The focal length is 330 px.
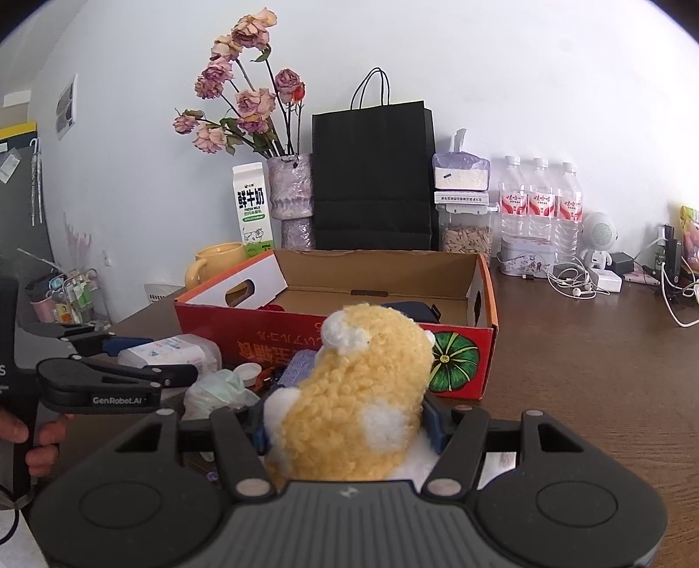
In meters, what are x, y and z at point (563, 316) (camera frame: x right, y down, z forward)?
(0.298, 0.001, 0.384)

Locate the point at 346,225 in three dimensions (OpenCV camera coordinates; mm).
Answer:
(-8, -189, 664)

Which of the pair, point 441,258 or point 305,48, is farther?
point 305,48

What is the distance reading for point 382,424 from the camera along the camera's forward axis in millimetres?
101

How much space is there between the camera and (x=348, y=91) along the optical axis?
630 millimetres

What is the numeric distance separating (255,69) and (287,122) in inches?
12.61

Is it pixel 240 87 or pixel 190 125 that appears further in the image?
pixel 240 87

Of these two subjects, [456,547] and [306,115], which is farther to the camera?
[306,115]

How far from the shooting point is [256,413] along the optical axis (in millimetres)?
103

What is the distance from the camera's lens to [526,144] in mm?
538

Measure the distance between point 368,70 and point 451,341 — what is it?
68.1 centimetres

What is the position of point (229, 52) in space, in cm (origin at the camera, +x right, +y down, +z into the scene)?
(-25.5, -55.4, 48.2)

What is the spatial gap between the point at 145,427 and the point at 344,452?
0.061 meters

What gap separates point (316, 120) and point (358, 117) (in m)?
0.094

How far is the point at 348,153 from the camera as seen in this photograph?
0.603 meters

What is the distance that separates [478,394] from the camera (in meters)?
0.252

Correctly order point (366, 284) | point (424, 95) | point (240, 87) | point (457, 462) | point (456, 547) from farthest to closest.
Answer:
point (240, 87) → point (424, 95) → point (366, 284) → point (457, 462) → point (456, 547)

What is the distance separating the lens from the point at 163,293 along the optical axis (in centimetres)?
120.2

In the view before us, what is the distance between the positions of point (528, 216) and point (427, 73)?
0.381 meters

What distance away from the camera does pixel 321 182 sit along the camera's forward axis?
2.128 ft

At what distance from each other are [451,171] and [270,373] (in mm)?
455

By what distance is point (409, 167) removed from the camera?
1.834ft

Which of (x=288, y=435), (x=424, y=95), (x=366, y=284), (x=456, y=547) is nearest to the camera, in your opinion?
(x=456, y=547)
